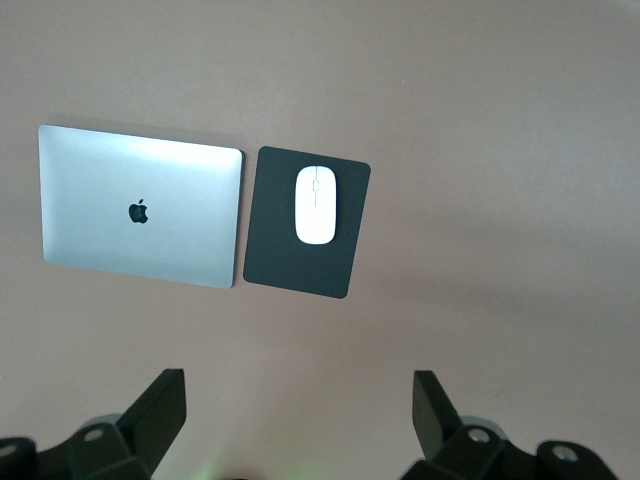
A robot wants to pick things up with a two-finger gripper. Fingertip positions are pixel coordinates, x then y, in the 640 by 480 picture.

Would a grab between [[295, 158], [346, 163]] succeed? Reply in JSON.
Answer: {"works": false, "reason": "misses"}

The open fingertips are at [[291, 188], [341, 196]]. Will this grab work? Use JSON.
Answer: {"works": true}

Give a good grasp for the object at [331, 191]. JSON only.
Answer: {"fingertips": [[290, 203], [342, 206]]}

